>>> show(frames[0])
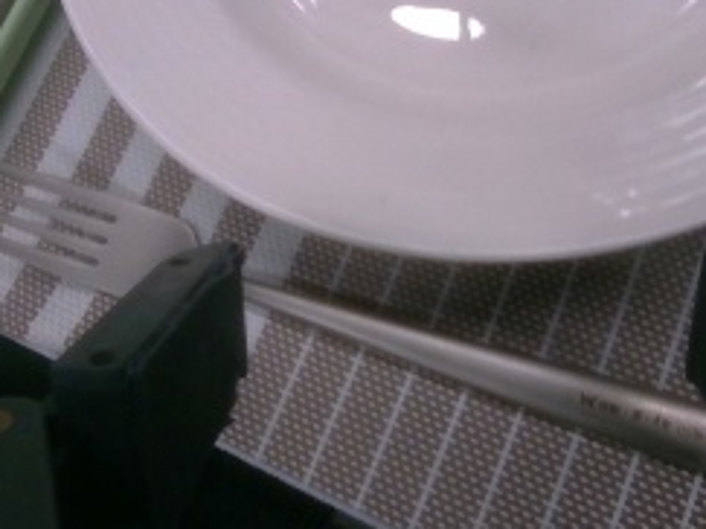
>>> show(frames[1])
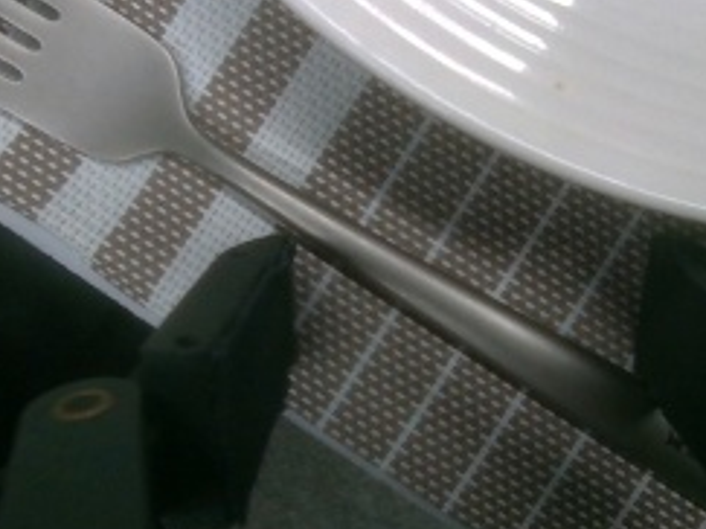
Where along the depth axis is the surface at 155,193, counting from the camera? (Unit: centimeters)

13.2 cm

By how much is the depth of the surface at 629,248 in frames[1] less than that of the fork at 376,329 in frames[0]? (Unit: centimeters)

3.9 cm

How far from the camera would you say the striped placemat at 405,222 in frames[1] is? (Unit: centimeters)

12.9 cm

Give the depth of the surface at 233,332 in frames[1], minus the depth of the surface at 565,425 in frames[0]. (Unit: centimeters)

-8.1 cm

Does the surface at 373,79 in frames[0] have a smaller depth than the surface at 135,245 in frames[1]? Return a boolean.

false

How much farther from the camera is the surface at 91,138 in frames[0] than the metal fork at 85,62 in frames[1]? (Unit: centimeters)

6.6 cm

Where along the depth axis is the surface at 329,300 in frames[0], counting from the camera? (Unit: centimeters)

17.4 cm

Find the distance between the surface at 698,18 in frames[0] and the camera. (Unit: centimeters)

14.8 cm

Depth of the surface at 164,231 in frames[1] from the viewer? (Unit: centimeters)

13.2 cm

